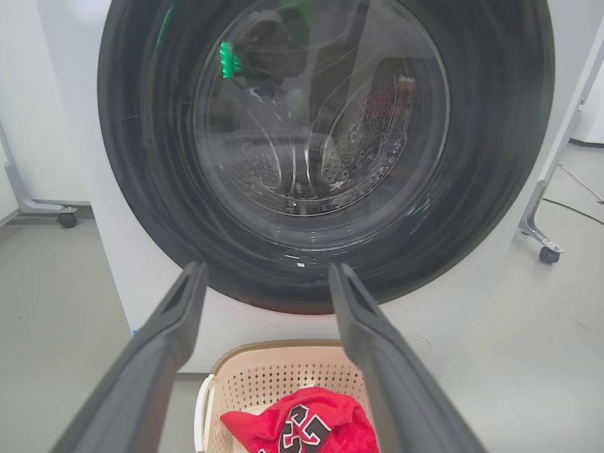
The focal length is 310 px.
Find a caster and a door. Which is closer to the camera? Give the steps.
Caster: pixel (547, 255), depth: about 99.3 cm
Door: pixel (141, 158), depth: about 34.7 cm
Comparison: 34.7 < 99.3
Closer: door
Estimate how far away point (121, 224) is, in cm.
41.9
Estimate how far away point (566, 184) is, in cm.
175.0
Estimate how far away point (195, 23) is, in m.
0.30
